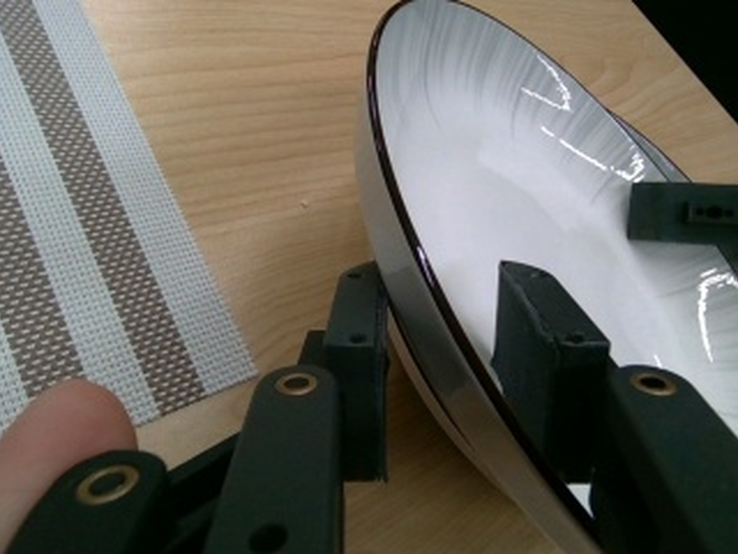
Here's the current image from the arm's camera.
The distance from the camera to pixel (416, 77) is 6.5 inches.
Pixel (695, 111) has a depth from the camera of 15.3 inches.
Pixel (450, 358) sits 3.2 inches from the camera.
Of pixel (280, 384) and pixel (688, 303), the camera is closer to pixel (280, 384).
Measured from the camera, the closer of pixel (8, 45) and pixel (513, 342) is pixel (513, 342).
